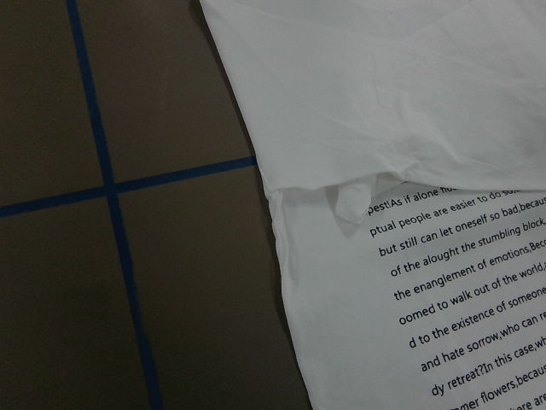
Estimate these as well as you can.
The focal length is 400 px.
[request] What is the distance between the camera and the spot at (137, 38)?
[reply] roughly 41.6 cm
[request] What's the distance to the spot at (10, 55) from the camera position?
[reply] roughly 38.5 cm
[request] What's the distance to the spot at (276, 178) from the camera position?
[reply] roughly 39.2 cm
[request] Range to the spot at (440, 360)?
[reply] roughly 37.2 cm
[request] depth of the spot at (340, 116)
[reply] roughly 42.7 cm
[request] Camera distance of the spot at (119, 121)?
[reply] roughly 38.5 cm
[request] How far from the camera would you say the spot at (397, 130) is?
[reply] roughly 43.4 cm
